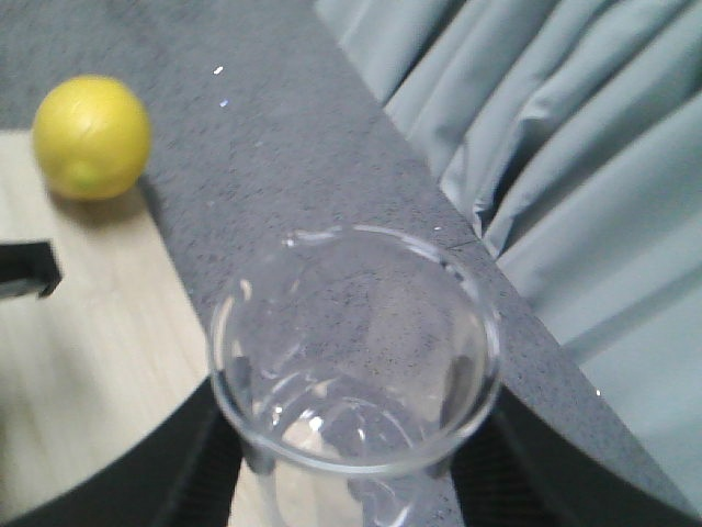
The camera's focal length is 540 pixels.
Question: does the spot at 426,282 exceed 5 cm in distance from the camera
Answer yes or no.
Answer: yes

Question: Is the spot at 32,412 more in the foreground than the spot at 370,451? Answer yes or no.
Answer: no

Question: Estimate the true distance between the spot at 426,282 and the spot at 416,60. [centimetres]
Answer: approx. 54.7 cm

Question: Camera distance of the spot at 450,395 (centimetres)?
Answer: approx. 11.5 cm

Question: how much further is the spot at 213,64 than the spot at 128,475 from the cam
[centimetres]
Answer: approx. 45.1 cm

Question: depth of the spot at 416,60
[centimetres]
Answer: approx. 60.9 cm

